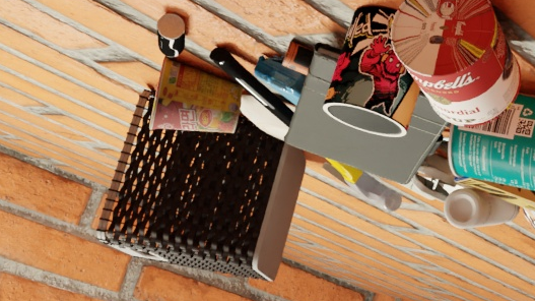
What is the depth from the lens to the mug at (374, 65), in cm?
89.2
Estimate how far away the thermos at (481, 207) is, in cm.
131.1
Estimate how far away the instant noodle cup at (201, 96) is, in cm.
125.9
